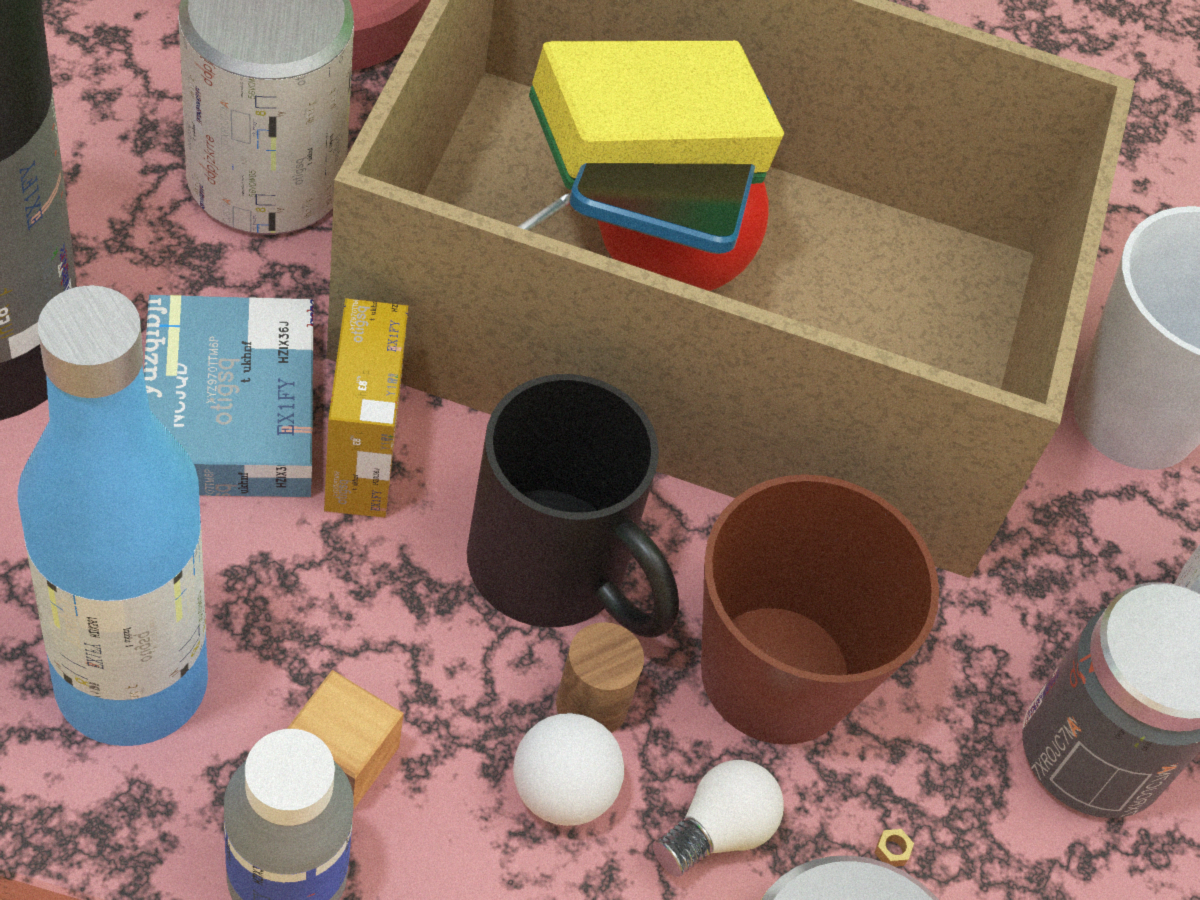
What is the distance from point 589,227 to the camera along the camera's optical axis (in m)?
0.950

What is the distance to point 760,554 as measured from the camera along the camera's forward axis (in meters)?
0.816

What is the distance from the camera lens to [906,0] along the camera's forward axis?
1073 mm

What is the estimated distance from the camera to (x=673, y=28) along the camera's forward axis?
936mm

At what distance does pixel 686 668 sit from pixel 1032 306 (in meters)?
0.243

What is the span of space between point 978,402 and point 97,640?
34.4 centimetres

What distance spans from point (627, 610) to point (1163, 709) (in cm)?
21.2

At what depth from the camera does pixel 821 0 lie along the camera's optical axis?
2.940 feet

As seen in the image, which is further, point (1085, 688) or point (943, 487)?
point (943, 487)

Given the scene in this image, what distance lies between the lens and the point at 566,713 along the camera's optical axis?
0.799 meters

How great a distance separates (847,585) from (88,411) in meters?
0.339

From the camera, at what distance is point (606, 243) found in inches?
35.73

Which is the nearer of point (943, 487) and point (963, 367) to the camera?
point (943, 487)

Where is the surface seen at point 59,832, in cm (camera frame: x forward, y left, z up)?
(75.2, 20.3, -14.4)

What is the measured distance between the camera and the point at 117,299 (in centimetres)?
60.8

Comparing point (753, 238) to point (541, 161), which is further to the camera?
point (541, 161)

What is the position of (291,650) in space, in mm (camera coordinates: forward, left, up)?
(808, 125, -81)
